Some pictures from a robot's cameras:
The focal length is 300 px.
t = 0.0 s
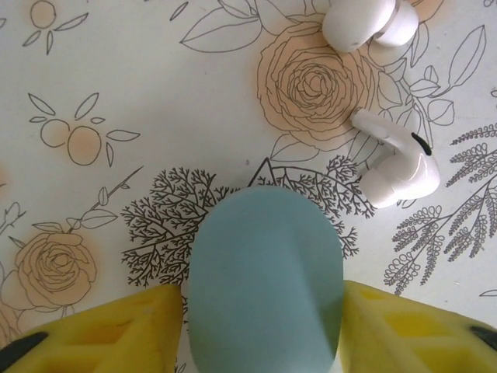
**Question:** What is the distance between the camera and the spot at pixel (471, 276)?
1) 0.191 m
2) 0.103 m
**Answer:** 2) 0.103 m

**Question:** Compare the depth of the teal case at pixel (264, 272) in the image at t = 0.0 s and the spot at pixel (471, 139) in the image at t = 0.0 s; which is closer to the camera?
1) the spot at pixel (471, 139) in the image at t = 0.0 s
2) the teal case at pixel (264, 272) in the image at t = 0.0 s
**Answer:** 2) the teal case at pixel (264, 272) in the image at t = 0.0 s

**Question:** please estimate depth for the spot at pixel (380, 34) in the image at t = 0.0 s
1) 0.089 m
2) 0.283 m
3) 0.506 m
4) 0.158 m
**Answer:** 1) 0.089 m

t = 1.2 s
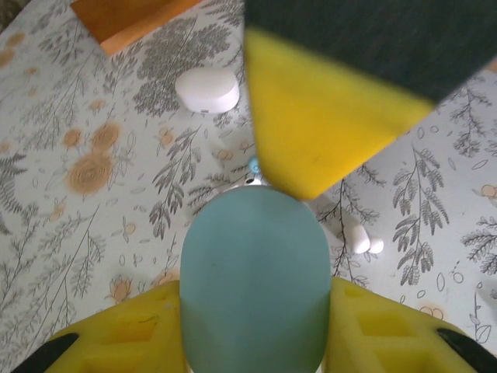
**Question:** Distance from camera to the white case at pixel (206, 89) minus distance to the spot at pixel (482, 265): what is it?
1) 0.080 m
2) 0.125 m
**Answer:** 1) 0.080 m

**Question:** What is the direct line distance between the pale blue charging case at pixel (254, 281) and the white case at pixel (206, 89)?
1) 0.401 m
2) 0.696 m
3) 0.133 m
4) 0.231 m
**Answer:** 4) 0.231 m

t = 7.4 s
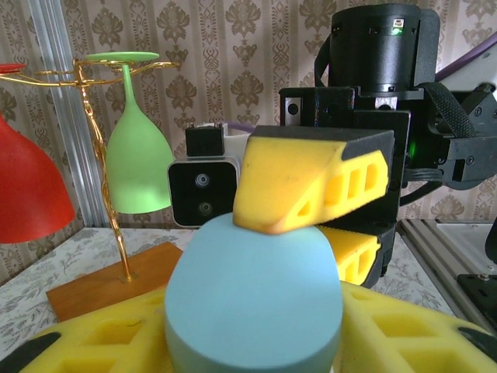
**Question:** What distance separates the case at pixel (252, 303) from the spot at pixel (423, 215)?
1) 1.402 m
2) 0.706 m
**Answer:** 2) 0.706 m

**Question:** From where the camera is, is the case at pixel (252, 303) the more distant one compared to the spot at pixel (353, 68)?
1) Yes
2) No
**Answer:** 2) No

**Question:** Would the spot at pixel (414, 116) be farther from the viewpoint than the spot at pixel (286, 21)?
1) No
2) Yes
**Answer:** 1) No

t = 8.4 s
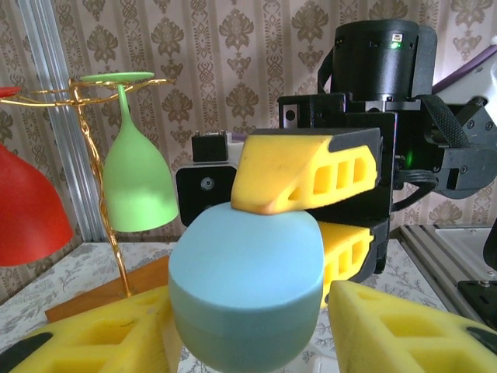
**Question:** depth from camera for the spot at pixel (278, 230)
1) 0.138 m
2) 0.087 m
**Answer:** 2) 0.087 m

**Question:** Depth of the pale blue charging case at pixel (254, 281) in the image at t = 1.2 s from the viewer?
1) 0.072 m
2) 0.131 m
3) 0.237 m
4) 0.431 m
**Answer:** 1) 0.072 m

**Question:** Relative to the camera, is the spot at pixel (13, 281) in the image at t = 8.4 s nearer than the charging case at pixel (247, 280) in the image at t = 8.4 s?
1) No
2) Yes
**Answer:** 1) No

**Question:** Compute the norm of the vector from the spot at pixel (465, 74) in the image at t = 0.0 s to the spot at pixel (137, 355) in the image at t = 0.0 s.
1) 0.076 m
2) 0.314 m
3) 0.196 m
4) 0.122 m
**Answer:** 4) 0.122 m

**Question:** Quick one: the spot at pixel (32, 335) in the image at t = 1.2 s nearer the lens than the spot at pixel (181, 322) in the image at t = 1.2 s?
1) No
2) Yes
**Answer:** 1) No

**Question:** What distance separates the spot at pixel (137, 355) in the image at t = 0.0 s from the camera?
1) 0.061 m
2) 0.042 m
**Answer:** 1) 0.061 m

